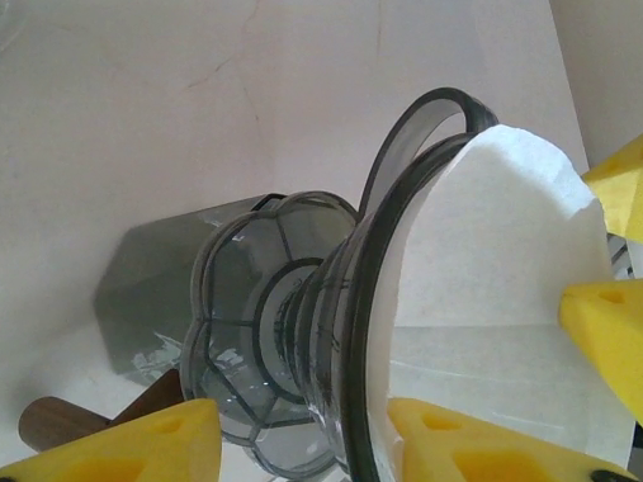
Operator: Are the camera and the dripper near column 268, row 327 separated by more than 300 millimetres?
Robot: No.
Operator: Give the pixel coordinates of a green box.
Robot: No green box in view.
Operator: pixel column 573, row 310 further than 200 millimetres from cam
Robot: No.
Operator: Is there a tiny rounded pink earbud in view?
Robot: No.
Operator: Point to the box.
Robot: Not in the image.
